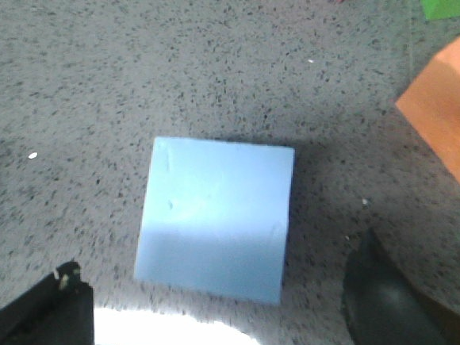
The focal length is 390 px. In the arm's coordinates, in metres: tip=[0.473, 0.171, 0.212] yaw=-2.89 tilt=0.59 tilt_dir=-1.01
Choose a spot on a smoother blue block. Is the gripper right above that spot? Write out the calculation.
Smoother blue block: at (215, 216)
Spot straight below the gripper: (235, 281)
Gap right in the picture ≈ -0.007 m
Gap up in the picture ≈ 0.026 m
Picture right, in the arm's axes = (cos(yaw), sin(yaw)) = (cos(-2.89), sin(-2.89)) = (-0.969, -0.249)
Picture up, in the arm's axes = (-sin(yaw), cos(yaw)) = (0.249, -0.969)
Move = gap right × picture right + gap up × picture up = -0.007 × (-0.969, -0.249) + 0.026 × (0.249, -0.969) = (0.013, -0.023) m
New position = tip + move = (0.473, 0.171) + (0.013, -0.023) = (0.486, 0.148) m
Length of the move = √(0.013² + (-0.023)²) = 0.026 m
Lined up (within 0.02 m)? 0.026 ≥ 0.02, so no
